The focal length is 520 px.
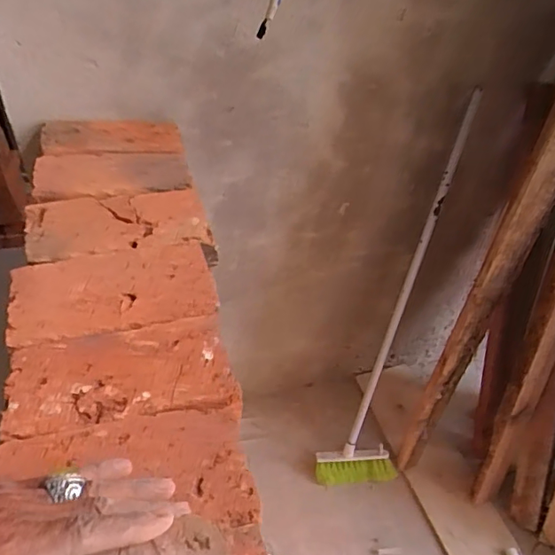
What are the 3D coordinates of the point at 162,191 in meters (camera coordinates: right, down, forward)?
(-0.137, -0.103, 0.615)

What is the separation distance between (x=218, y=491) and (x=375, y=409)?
94.4cm

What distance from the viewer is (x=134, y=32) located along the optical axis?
695 mm

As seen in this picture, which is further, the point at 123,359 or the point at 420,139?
the point at 420,139

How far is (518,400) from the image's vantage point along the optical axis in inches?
35.83

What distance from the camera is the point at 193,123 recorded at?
0.797 metres

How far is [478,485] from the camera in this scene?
3.412ft

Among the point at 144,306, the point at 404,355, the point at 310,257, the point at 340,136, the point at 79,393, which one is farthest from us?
the point at 404,355

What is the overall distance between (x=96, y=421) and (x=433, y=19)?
699 mm

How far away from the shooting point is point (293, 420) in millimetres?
1208

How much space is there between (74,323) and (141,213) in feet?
0.538

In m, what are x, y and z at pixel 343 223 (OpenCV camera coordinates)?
(0.126, -0.102, 0.984)

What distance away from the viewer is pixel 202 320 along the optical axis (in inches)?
19.28

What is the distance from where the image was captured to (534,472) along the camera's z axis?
1.001 metres

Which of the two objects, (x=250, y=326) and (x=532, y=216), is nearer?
(x=532, y=216)

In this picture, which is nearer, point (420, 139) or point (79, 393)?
point (79, 393)

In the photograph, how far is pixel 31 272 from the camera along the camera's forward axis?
515 millimetres

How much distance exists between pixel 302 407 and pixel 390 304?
332 mm

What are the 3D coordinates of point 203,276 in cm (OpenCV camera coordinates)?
(-7.4, -0.1, 51.9)

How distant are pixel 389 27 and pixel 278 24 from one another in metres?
0.159

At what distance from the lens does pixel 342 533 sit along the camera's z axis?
1038 mm

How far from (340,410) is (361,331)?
24.5 centimetres

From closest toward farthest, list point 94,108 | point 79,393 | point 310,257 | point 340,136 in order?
point 79,393 → point 94,108 → point 340,136 → point 310,257
